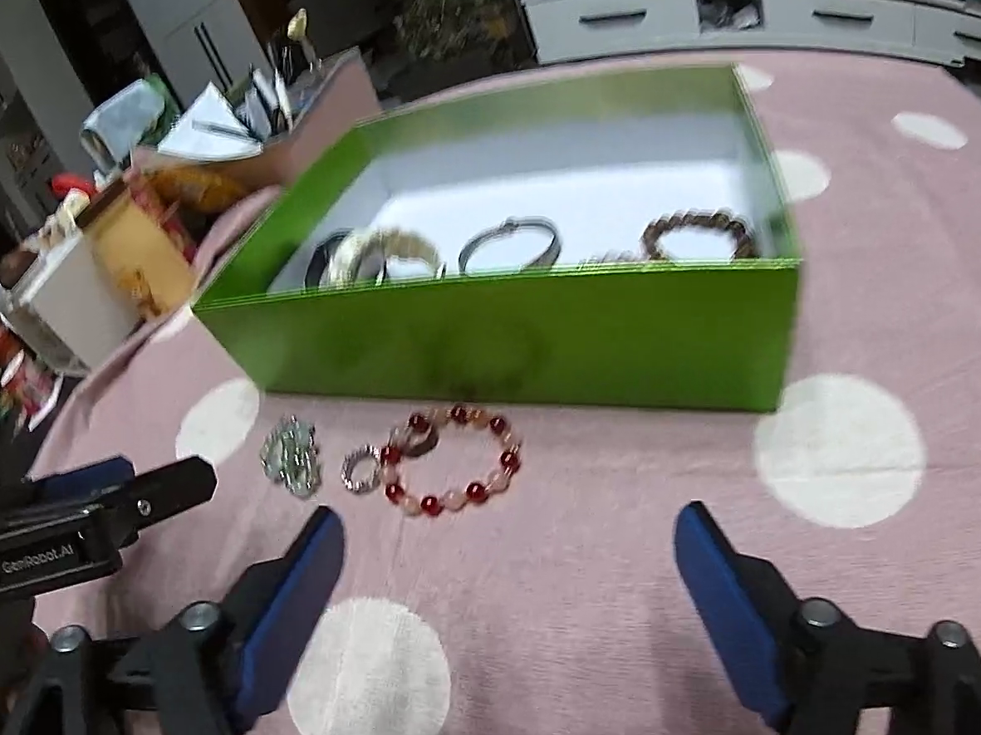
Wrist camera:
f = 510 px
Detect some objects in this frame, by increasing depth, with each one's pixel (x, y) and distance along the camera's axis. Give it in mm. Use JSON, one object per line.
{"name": "green box", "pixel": [718, 334], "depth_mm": 158}
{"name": "red beaded bracelet", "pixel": [419, 423], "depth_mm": 224}
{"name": "brown beaded bracelet", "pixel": [722, 221], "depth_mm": 248}
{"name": "silver ring", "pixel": [547, 258], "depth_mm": 275}

